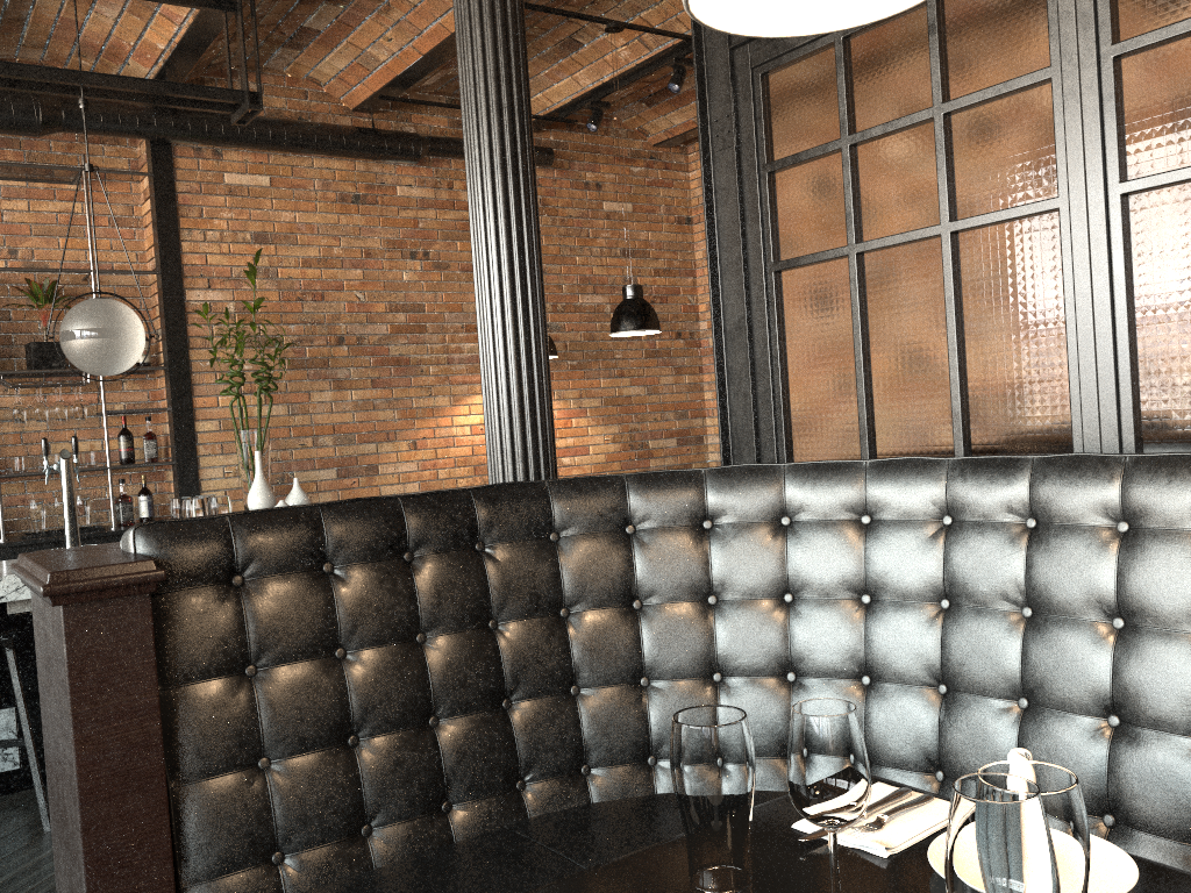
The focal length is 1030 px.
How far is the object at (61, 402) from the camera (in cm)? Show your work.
Opposite edges: (63, 381), (58, 423)
Actual size ≈ 24.3 cm
Apparent size = √((63 − 58)² + (423 − 381)²) = 42 px
Distance from the camera = focal length × actual size ÷ apparent size = 1030 × 24.3 ÷ 42 = 595.9 cm
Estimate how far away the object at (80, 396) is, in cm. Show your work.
Opposite edges: (81, 377), (76, 421)
Actual size ≈ 25.2 cm
Apparent size = √((81 − 76)² + (421 − 377)²) = 44 px
Distance from the camera = focal length × actual size ÷ apparent size = 1030 × 25.2 ÷ 44 = 589.9 cm
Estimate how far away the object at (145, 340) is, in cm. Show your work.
Opposite edges: (146, 322), (142, 365)
Actual size ≈ 26.7 cm
Apparent size = √((146 − 142)² + (365 − 322)²) = 43 px
Distance from the camera = focal length × actual size ÷ apparent size = 1030 × 26.7 ÷ 43 = 639.6 cm
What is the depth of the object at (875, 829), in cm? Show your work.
Opposite edges: (792, 828), (949, 802)
Actual size ≈ 21.9 cm
Apparent size = √((949 − 792)² + (828 − 802)²) = 159 px
Distance from the camera = focal length × actual size ÷ apparent size = 1030 × 21.9 ÷ 159 = 141.9 cm
